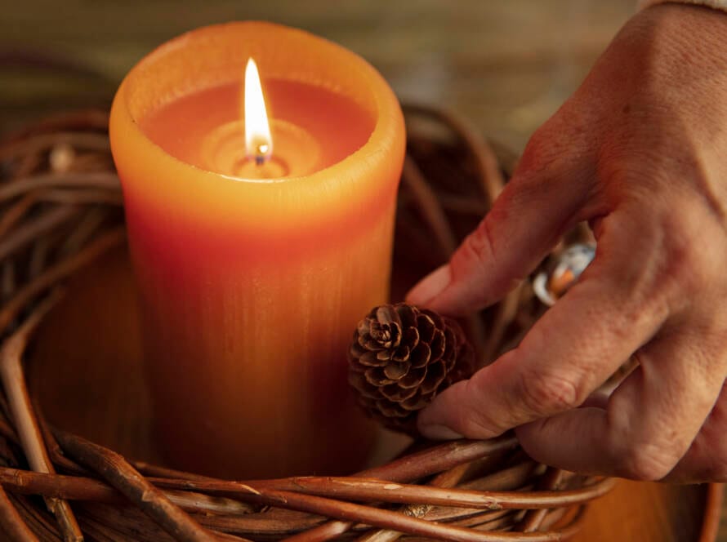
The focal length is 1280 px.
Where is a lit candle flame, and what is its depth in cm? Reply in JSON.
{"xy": [256, 117], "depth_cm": 30.5}
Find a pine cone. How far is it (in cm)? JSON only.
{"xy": [405, 362], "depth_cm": 29.7}
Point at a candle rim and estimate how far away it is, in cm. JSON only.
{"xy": [357, 157], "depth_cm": 29.2}
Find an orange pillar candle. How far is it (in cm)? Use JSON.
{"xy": [257, 244], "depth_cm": 28.9}
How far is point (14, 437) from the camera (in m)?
0.298
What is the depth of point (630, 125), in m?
0.286
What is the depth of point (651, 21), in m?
0.304
